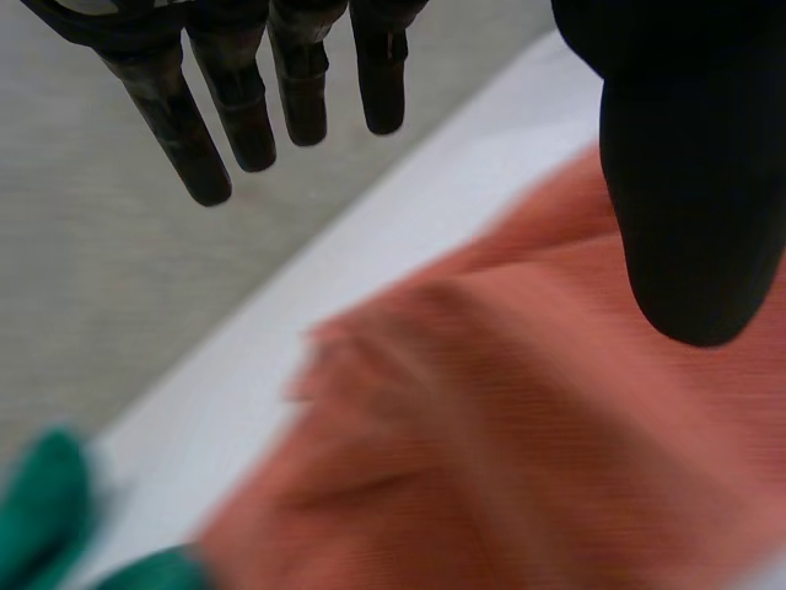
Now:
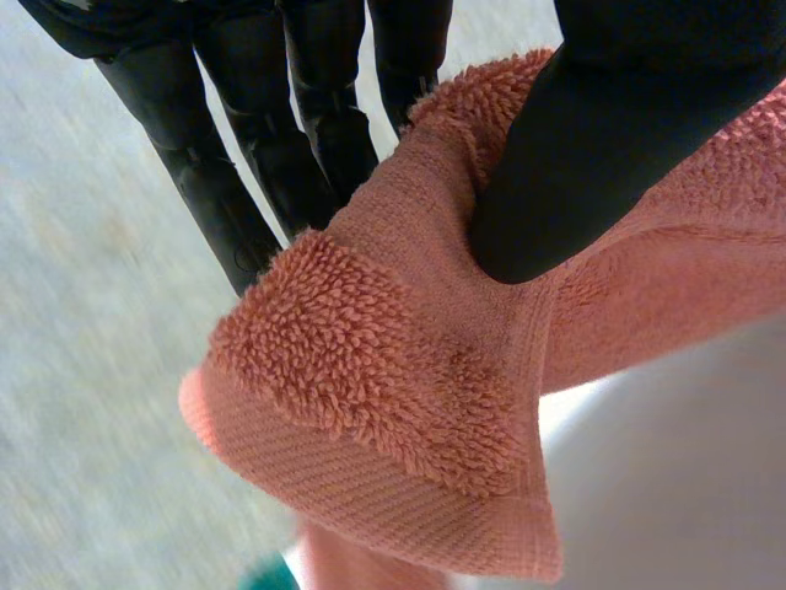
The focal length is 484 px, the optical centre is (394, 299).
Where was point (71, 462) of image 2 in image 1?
out of view
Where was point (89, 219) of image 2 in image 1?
out of view
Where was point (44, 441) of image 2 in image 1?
out of view
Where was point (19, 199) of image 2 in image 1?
out of view
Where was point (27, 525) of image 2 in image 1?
out of view
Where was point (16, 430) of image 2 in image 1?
out of view
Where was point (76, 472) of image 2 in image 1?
out of view
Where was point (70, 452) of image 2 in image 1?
out of view
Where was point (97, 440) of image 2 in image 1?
out of view
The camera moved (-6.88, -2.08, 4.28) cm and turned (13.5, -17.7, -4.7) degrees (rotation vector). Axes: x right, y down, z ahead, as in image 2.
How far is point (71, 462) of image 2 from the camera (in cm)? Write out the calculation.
Match in image 1: out of view, so can't triangulate
Depth by eye: about 50.3 cm
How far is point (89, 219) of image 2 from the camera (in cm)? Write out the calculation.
Match in image 1: out of view, so can't triangulate
Depth by eye: about 52.5 cm
